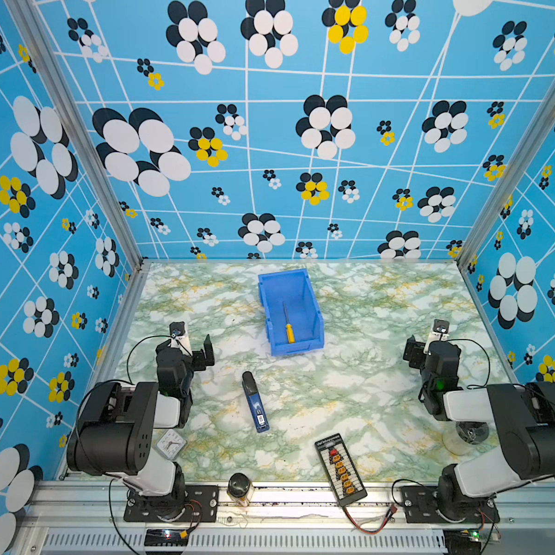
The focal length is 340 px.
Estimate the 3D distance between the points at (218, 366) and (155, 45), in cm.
80.3
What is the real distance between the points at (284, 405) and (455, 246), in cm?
83.1
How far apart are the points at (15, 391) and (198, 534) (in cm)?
48.6
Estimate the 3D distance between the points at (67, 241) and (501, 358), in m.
1.275
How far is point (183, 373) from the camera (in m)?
0.753
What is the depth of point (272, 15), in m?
0.733
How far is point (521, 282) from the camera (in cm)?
97.2
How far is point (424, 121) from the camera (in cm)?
89.2
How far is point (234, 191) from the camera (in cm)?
105.9
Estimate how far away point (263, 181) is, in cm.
102.5
